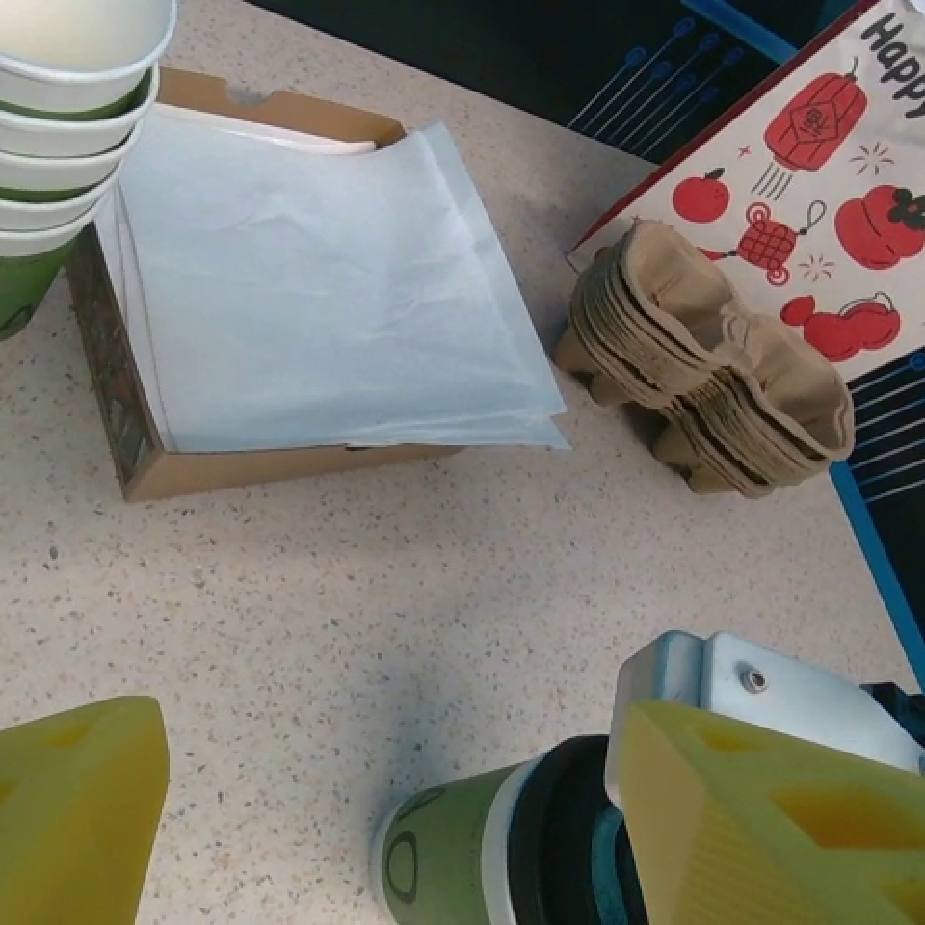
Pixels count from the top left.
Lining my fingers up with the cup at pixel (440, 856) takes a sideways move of 1.9 cm to the right.
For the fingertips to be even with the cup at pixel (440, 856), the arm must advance 12.0 cm.
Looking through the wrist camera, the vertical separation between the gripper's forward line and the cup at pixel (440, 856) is 19.3 cm down.
